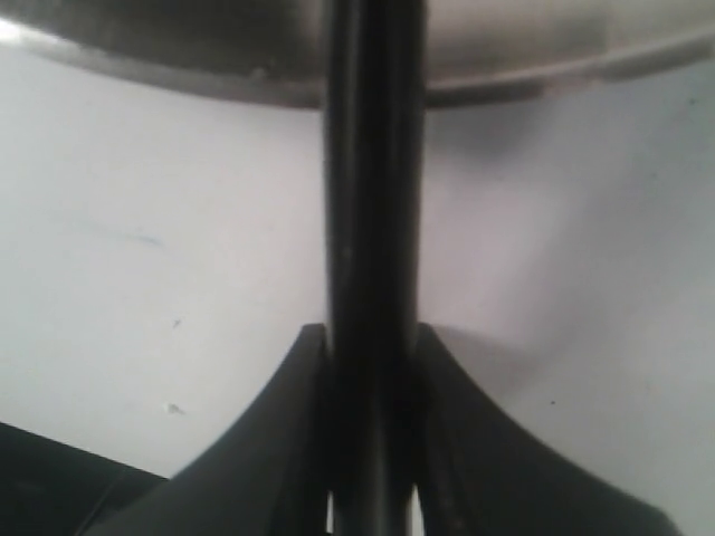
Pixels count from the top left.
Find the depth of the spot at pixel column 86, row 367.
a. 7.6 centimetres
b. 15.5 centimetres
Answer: b
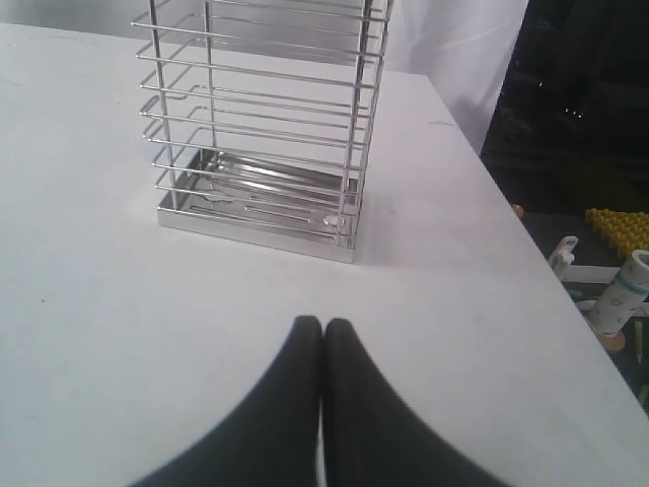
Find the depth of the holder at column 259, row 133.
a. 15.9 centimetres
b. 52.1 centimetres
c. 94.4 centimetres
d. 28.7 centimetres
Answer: b
